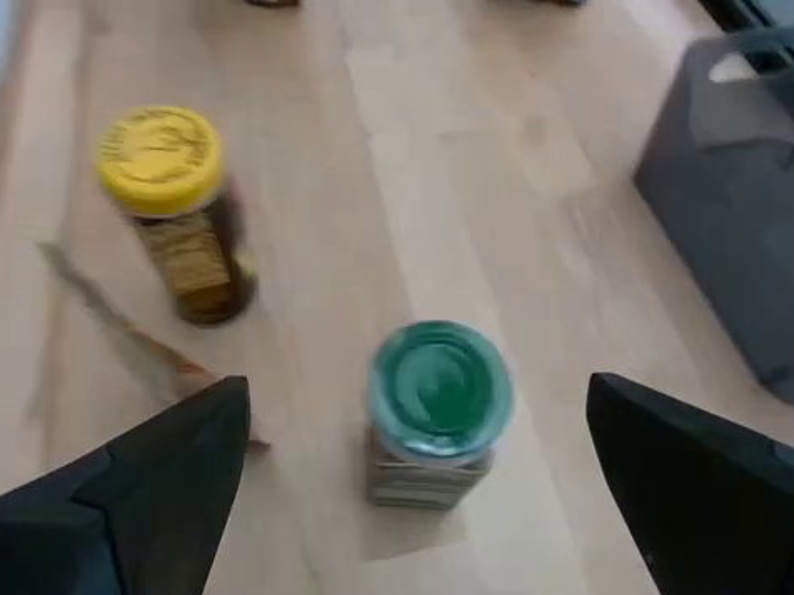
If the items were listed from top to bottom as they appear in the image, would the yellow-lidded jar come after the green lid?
no
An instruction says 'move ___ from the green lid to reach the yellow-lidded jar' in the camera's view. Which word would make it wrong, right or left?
right
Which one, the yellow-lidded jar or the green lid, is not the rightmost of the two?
the yellow-lidded jar
